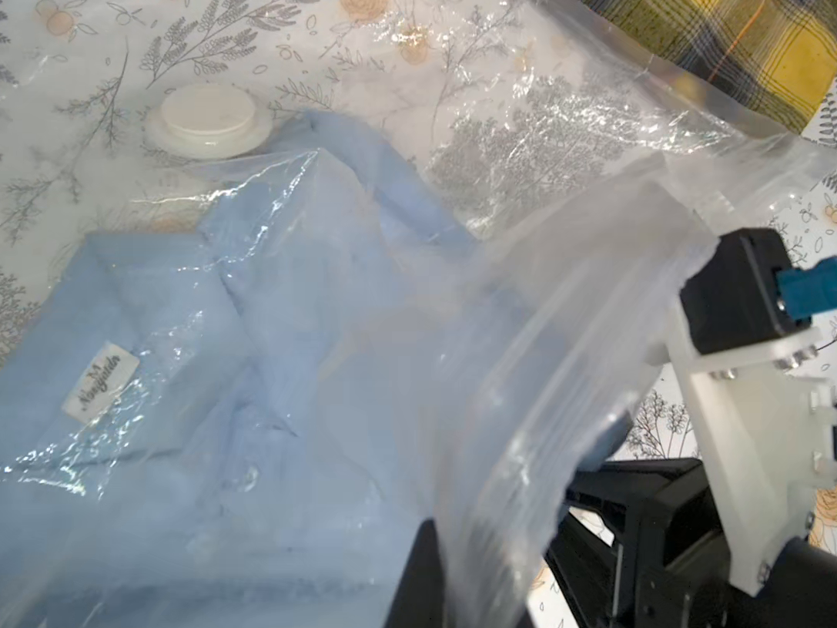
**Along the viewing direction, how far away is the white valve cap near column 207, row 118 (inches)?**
10.7 in

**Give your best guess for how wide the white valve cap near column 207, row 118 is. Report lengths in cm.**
4.0 cm

